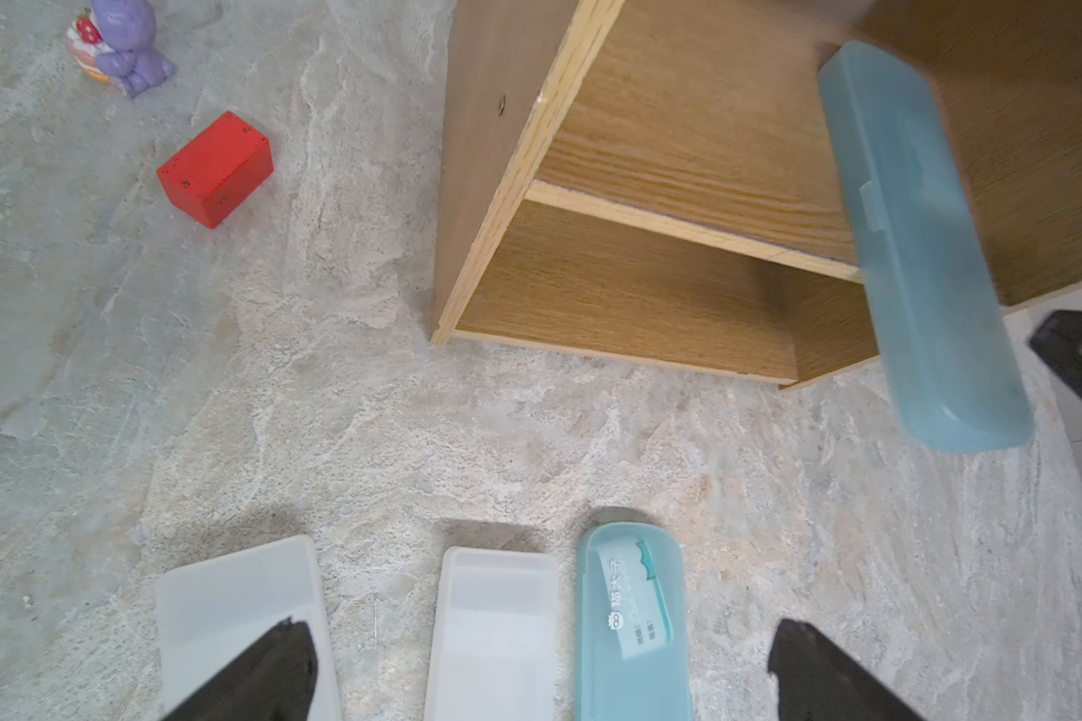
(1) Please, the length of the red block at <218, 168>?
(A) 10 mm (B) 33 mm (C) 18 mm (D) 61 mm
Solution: D
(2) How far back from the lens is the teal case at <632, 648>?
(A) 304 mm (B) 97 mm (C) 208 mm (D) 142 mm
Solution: A
